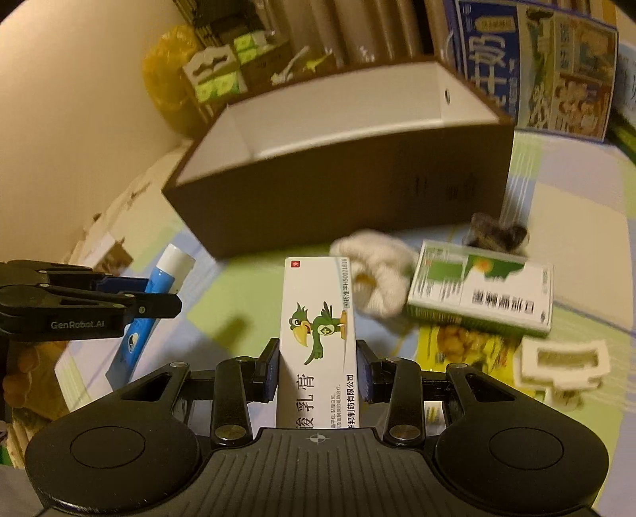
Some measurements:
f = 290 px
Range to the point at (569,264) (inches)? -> 8.7
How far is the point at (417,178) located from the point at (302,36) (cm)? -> 176.5
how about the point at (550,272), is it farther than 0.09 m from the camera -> Yes
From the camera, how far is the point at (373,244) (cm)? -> 23.3
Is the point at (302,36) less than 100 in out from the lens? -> Yes
